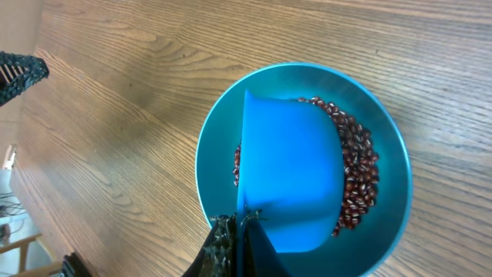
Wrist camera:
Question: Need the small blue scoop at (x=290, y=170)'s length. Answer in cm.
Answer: ~6.9 cm.

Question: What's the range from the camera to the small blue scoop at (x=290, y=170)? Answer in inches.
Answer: ~3.9 in.

